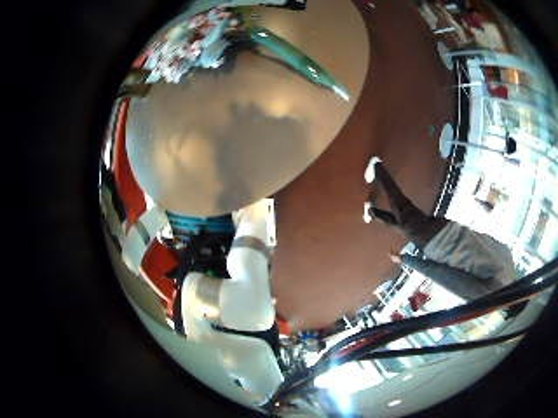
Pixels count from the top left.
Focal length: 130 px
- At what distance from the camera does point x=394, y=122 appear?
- 126.0 centimeters
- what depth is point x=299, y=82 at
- 23.8 centimeters
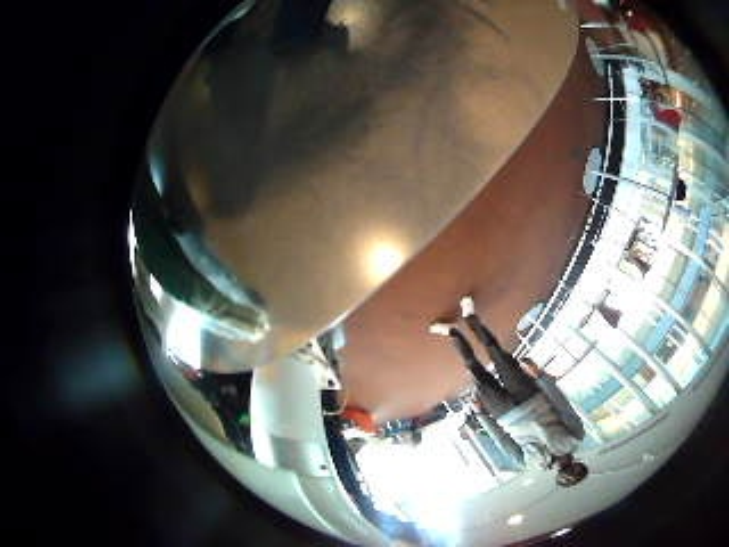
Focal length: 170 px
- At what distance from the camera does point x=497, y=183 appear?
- 103.8 centimeters
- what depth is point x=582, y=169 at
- 144.3 centimeters
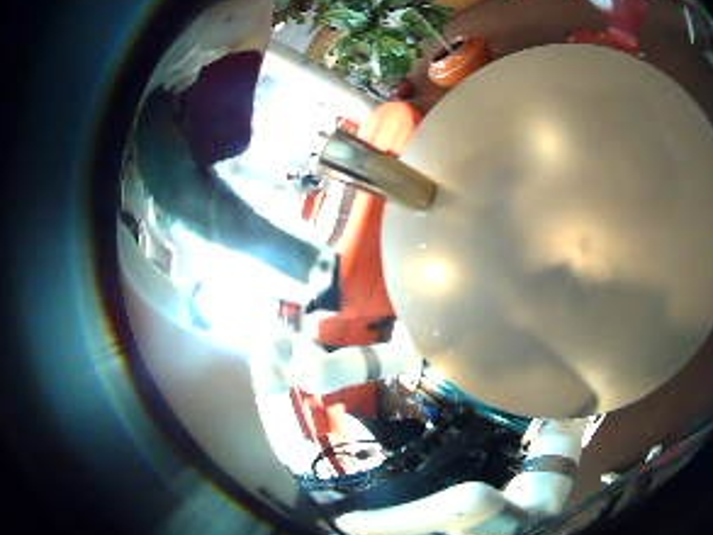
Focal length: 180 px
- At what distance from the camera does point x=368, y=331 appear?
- 176.2 centimeters
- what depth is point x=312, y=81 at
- 183.0 centimeters
